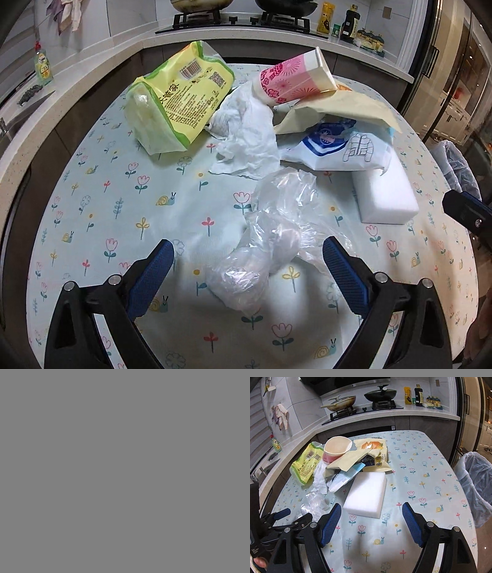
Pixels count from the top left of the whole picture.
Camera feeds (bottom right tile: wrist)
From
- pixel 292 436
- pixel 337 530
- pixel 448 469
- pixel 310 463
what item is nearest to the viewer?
pixel 337 530

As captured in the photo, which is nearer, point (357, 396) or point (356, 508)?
point (356, 508)

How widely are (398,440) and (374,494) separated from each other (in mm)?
288

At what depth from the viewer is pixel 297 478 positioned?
26.6 centimetres

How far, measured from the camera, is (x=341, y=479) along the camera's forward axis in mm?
186

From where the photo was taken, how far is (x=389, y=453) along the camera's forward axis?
1.083ft

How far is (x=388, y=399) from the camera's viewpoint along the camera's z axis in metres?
0.736

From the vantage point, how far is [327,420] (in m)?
0.991

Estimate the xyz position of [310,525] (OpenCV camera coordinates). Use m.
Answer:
(-0.053, 0.044, 0.068)

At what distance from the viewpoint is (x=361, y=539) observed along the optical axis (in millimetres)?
158

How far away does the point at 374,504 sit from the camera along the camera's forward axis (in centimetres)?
17.3

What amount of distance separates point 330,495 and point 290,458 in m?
0.483

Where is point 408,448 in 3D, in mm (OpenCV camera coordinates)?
(133, -93, 329)

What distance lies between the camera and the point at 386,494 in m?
0.219

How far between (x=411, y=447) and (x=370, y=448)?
0.505 feet

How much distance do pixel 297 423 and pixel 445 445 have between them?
142.5 cm

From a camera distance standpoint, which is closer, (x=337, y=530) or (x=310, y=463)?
(x=337, y=530)
